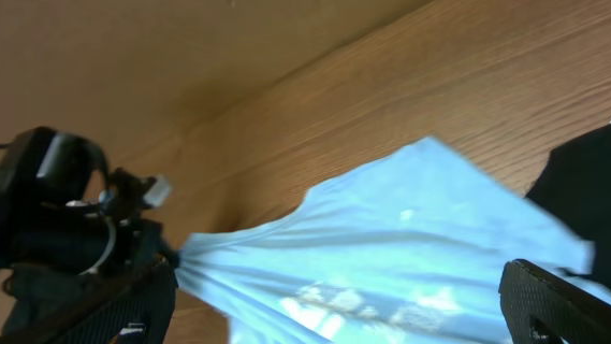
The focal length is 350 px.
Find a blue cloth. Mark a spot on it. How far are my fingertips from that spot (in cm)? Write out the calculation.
Where the fingertips would meet: at (336, 277), depth ~ 9.5 cm
Blue cloth: at (373, 269), depth ~ 46.1 cm
Forward = object depth - fingertip depth = 46.1 - 9.5 = 36.6 cm
Right of the fingertips ~ 4.8 cm
Down from the fingertips ~ 12.4 cm
Straight-line distance = sqrt(forward**2 + right**2 + down**2) = sqrt(36.6**2 + 4.8**2 + 12.4**2) = 38.9 cm
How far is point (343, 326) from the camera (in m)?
0.443
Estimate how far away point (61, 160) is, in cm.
33.7
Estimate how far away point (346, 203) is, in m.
0.518
